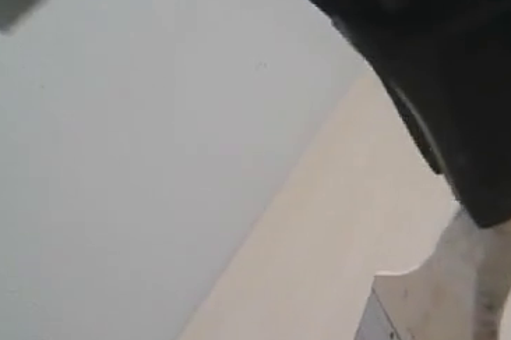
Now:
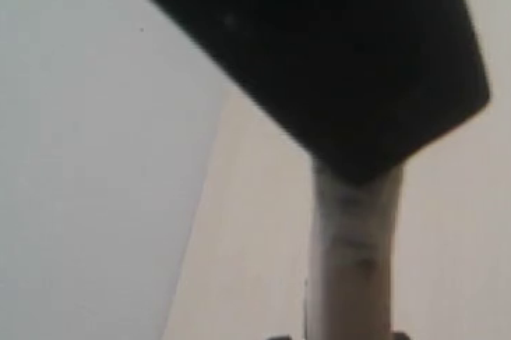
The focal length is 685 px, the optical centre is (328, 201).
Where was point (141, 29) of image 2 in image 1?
[258, 66]
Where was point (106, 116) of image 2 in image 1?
[204, 125]
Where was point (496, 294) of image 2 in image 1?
out of view
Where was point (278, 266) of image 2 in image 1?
[315, 312]
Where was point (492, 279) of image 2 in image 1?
out of view
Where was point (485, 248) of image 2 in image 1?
out of view
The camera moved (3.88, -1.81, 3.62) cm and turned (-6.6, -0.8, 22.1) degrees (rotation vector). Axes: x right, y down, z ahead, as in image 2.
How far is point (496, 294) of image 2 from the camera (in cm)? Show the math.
In image 1: out of view, so can't triangulate
Depth by eye ~ 23.2 cm
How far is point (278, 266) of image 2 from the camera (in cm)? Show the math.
In image 1: (315, 312)
Lens distortion: small
Without the rotation = (315, 312) rotated by (6.6, 0.8, -22.1) degrees = (352, 229)
Disparity in x = 352 - 278 = 74 px
Pixels from centre = 352 - 328 = 24 px
Depth = (focal length * move right - pixels from centre * move ahead) / disparity = (685 * 3.88 - 24 * 3.62) / 74 = (2657.8 - 86.88) / 74 = 2570.92 / 74 = 34.7 cm
